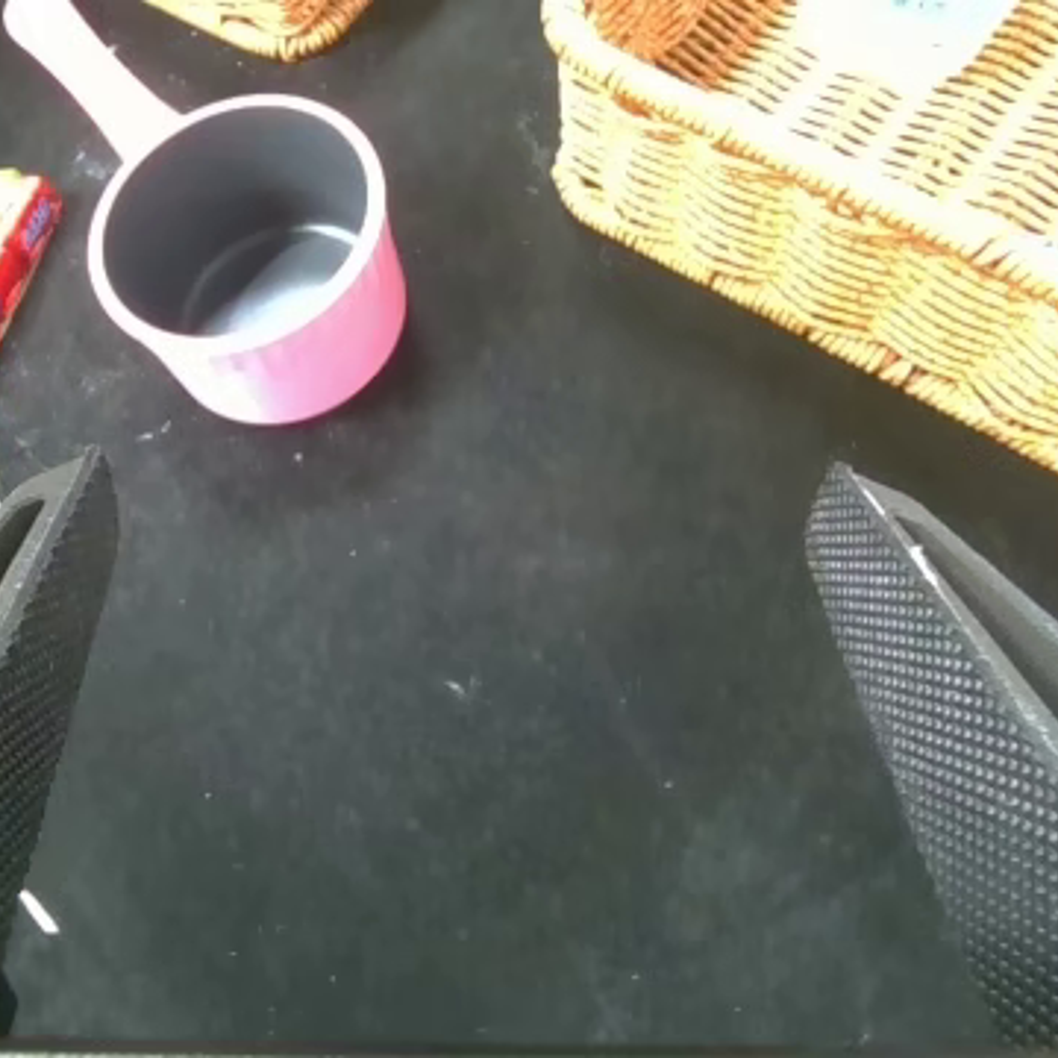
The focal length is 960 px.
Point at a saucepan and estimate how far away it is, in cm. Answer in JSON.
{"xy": [242, 251], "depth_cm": 32.7}
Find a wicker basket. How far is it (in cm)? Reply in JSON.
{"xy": [844, 201], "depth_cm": 22.0}
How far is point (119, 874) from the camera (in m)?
0.27
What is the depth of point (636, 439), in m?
0.28
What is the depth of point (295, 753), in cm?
27.0
